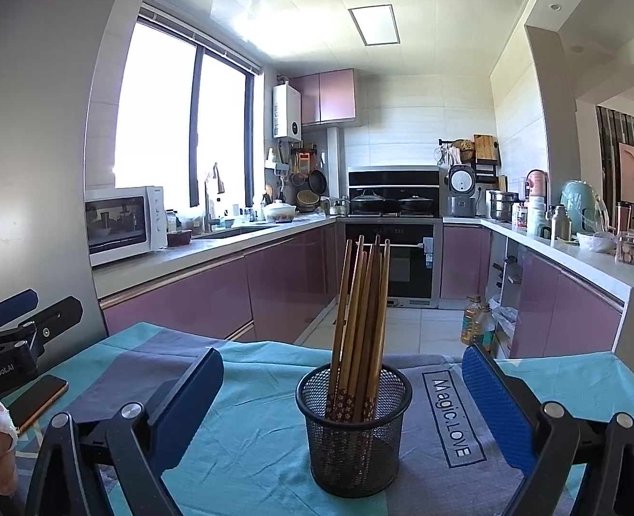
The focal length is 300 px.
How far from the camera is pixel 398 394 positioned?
20.6cm

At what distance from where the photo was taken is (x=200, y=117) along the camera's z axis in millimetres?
1835

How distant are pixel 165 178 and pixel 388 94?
2.315m

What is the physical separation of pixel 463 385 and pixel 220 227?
1.785 m

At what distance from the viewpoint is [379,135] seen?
2.799 meters

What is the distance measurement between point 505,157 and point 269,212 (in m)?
2.182

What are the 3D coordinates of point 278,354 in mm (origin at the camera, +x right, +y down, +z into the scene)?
(-59, 144, 426)

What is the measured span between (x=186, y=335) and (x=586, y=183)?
190.1 centimetres

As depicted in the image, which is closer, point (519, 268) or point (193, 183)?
point (519, 268)

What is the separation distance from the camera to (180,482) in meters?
0.190

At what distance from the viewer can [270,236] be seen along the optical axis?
1.487 meters

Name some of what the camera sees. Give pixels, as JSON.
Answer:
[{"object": "black mesh holder", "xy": [353, 429]}, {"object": "phone", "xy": [37, 401]}]

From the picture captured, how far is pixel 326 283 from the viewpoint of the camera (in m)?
2.500

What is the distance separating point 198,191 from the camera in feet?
6.192

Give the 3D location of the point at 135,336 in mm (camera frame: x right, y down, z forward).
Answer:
(-366, 151, 494)

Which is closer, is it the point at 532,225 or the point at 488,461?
the point at 488,461

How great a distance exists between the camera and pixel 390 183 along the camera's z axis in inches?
106.97

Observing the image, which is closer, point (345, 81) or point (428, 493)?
point (428, 493)
